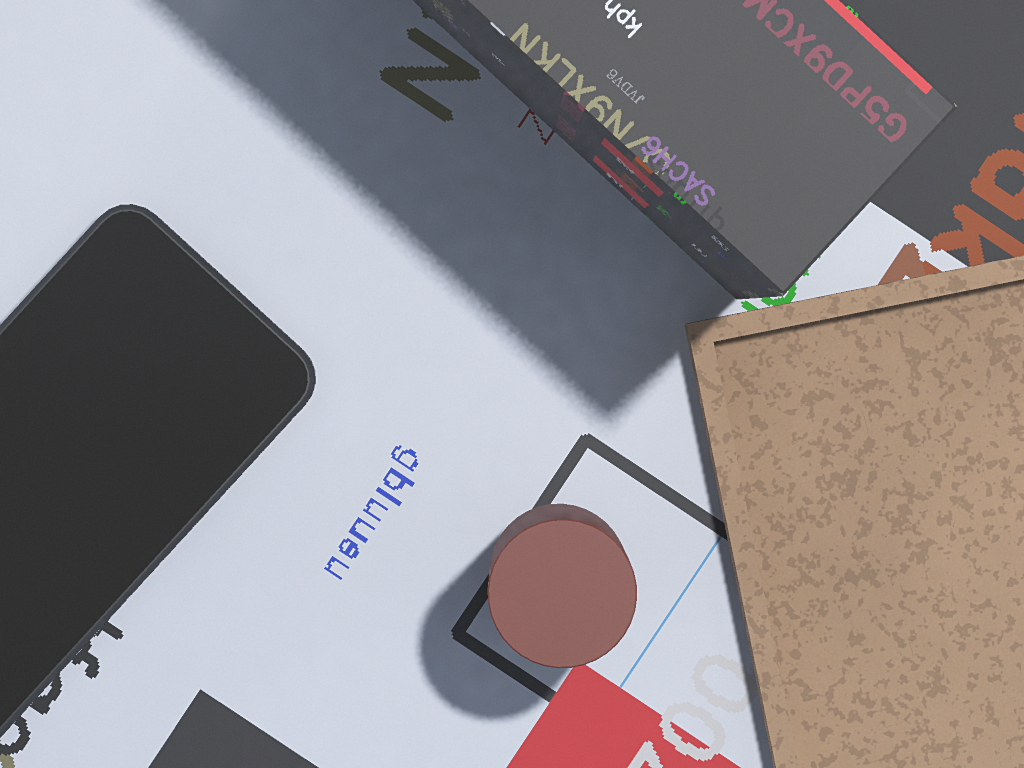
The estimated distance from the cylinder at (561, 586) to point (767, 517) is 11 cm.
The estimated distance from point (757, 521) to point (477, 25) is 22 cm.
The estimated distance from point (349, 406) to point (741, 611) is 12 cm.
The estimated distance from point (1014, 354) to point (844, 237) is 6 cm.
The cylinder at (561, 586) appears at a camera distance of 109 cm.
The distance from the camera to point (757, 521) is 118 cm.
